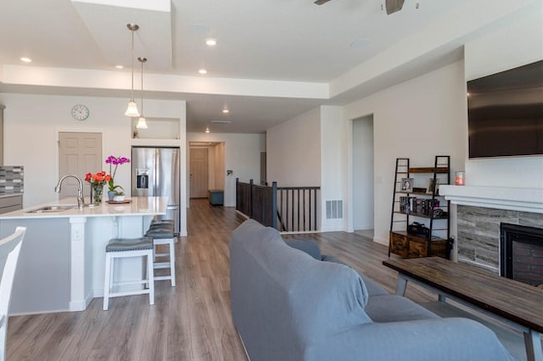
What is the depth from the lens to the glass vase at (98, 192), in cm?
334.1
